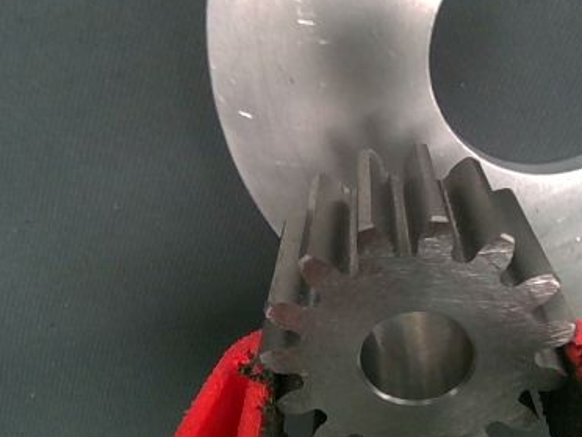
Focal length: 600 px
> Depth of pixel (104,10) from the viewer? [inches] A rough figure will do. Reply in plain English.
In this image, the depth of pixel (104,10) is roughly 5 in.
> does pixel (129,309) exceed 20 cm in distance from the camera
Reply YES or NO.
NO
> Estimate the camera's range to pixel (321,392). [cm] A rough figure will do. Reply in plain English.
Pixel (321,392) has a depth from the camera of 8 cm.
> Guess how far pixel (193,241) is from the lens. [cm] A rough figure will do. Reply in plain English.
The distance from the camera to pixel (193,241) is 14 cm.
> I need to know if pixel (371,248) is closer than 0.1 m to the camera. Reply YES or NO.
YES
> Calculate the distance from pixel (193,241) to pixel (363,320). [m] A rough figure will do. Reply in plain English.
Pixel (363,320) lies at a distance from pixel (193,241) of about 0.07 m.
